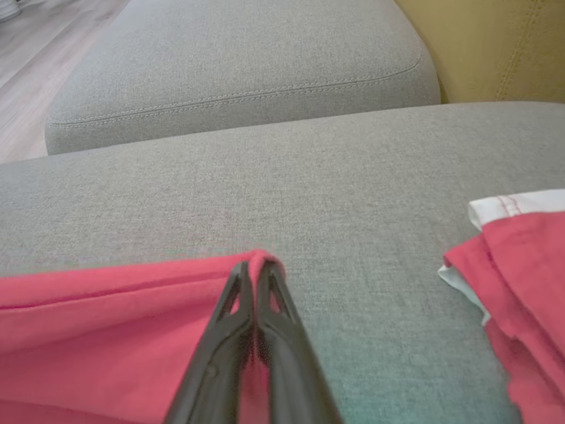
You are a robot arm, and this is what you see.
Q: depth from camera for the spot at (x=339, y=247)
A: It's about 18.0 centimetres away.
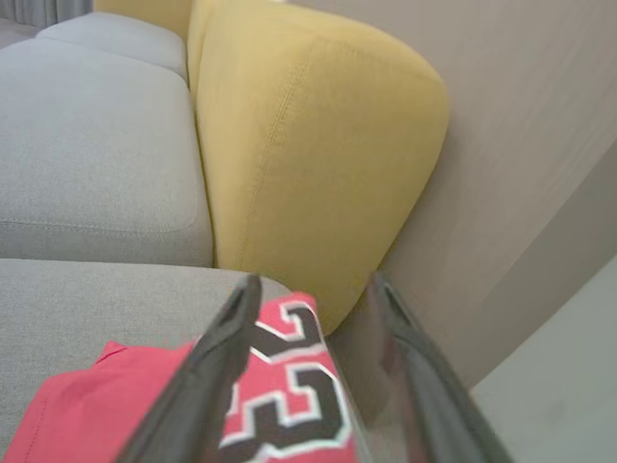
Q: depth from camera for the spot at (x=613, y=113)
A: It's about 33.3 centimetres away.
